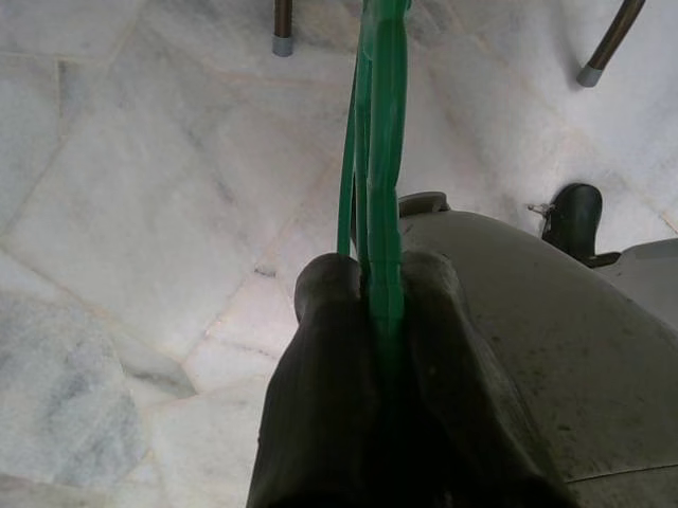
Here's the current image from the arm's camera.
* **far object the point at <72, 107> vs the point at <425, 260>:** the point at <72, 107>
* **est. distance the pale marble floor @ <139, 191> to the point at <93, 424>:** 398 millimetres
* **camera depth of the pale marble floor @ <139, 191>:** 600 millimetres
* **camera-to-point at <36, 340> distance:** 653 millimetres
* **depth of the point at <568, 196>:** 578 millimetres
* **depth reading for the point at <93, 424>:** 689 millimetres
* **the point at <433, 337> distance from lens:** 63 millimetres
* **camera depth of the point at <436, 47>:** 541 millimetres
